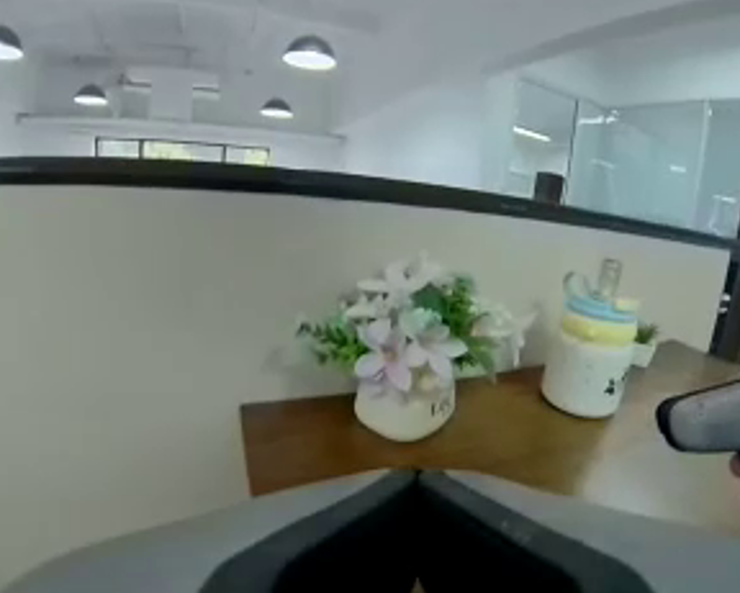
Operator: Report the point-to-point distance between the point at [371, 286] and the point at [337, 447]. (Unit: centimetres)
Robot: about 17.7 centimetres
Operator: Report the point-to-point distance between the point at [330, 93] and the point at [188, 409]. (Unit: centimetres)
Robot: about 579.3 centimetres
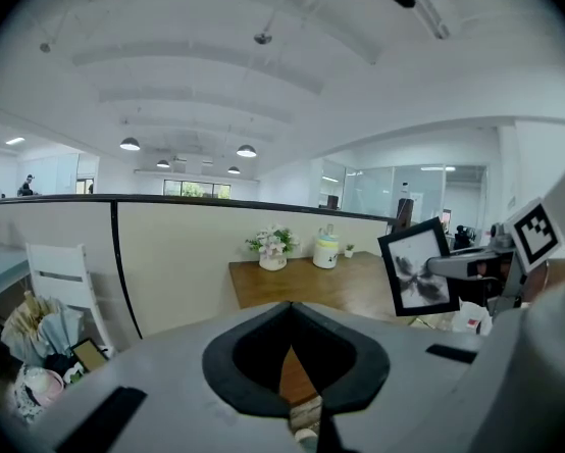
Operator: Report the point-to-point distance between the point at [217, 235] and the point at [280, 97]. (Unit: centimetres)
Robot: about 386.3 centimetres
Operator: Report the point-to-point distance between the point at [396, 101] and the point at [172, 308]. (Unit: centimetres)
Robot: about 317.4 centimetres
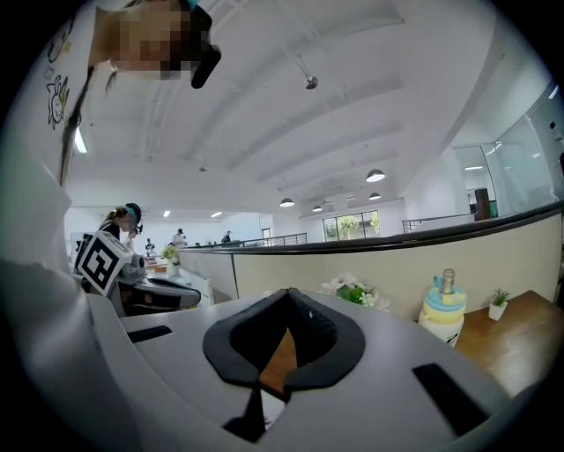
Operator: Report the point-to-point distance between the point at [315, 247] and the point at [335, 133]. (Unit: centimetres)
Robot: about 375.1 centimetres
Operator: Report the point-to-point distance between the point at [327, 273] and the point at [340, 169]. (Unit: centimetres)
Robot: about 491.3 centimetres
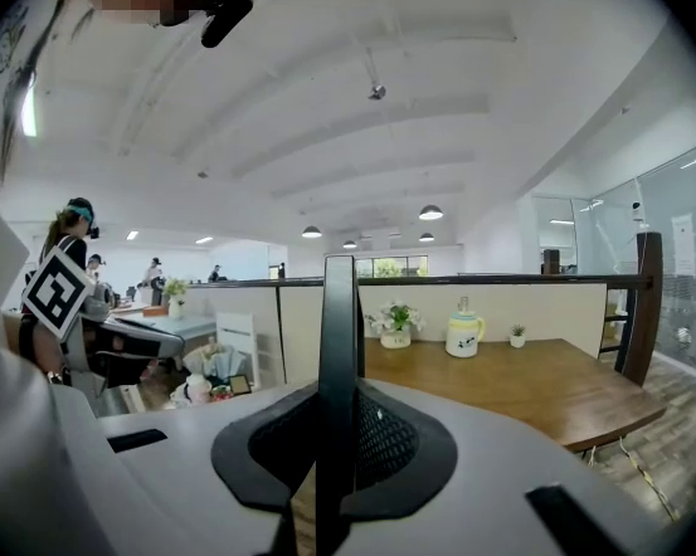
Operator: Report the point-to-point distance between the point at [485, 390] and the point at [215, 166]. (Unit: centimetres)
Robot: about 502.5 centimetres
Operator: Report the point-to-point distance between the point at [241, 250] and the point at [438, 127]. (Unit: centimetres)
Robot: about 592.7 centimetres
